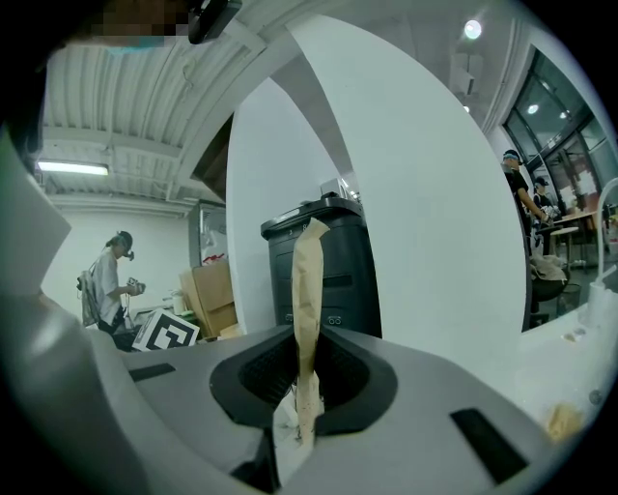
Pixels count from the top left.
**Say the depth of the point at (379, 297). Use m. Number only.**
0.174

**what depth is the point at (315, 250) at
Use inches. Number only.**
3.5

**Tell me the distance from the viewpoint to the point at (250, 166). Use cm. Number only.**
96.4

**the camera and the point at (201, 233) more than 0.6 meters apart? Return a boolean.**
true

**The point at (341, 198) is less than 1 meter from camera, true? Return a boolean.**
true

